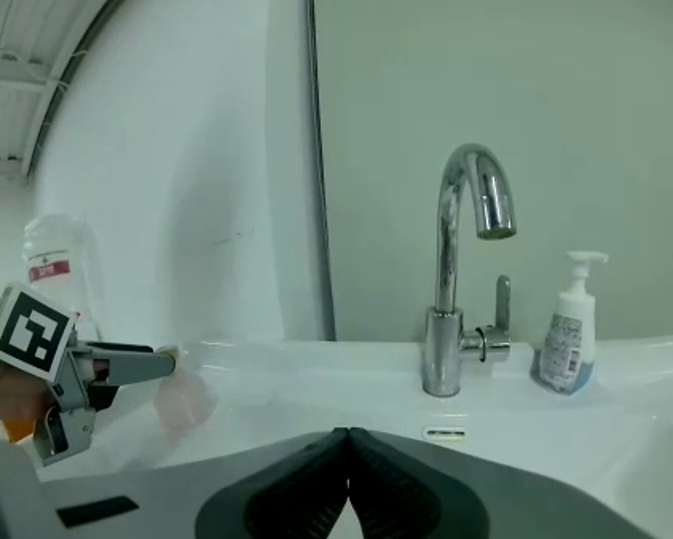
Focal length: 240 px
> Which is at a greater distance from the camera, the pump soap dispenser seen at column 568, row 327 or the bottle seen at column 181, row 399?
The bottle, I'd say.
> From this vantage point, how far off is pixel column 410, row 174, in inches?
Maybe 18.1 inches.
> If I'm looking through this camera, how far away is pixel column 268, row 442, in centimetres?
About 22.7 centimetres from the camera.
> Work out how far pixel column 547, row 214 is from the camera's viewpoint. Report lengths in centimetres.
36.7 centimetres or so.
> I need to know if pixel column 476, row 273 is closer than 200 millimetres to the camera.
no
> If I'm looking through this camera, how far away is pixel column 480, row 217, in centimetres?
Looks like 13.0 centimetres.
